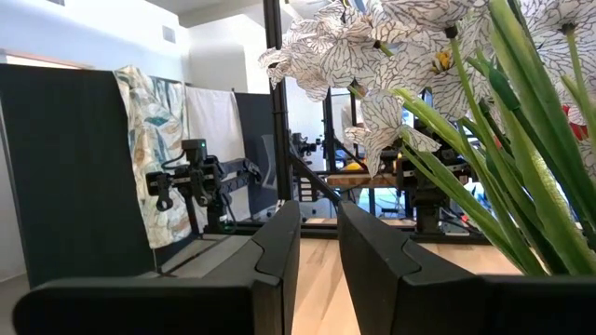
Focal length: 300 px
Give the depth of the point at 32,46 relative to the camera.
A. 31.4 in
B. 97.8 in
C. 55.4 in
B
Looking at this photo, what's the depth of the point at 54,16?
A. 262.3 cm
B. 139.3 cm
A
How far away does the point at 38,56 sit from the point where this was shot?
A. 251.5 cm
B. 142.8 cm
A
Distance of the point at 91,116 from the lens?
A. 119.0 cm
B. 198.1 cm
B
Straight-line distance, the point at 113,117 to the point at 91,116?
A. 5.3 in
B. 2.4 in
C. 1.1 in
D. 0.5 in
A
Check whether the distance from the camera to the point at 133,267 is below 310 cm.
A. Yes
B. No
A
